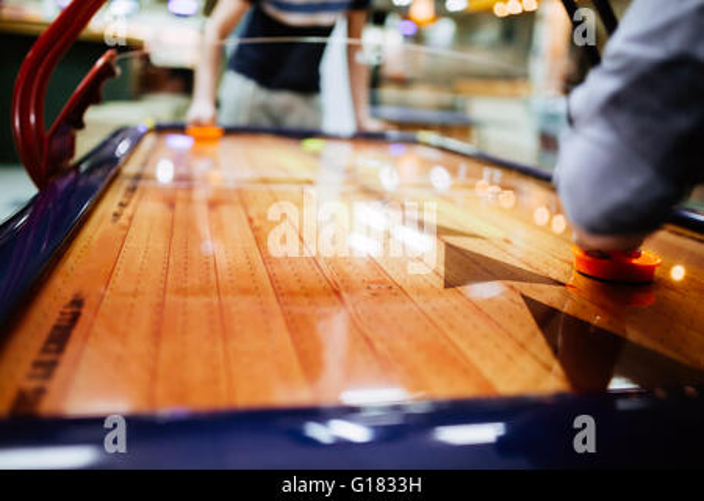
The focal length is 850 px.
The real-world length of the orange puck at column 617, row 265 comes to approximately 10.0 cm.
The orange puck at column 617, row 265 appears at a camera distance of 100.8 cm.
